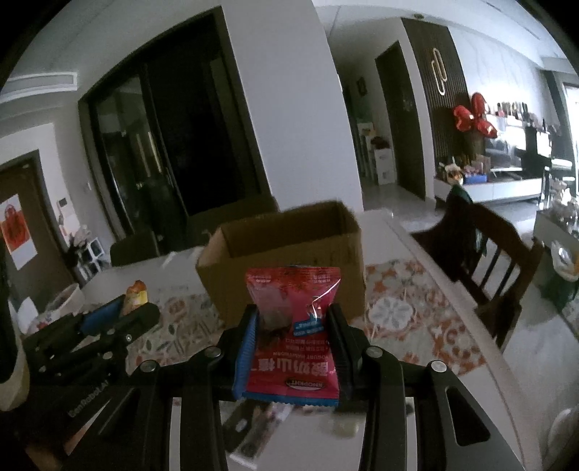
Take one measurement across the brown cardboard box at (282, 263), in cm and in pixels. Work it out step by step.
Real size ~ 22.4 cm
Edges: (196, 270), (362, 258)
Size in the image = sqrt((362 - 196)**2 + (270 - 258)**2) = 166 px
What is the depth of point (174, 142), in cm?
138.4
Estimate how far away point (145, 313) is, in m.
0.128
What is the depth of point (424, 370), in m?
0.064
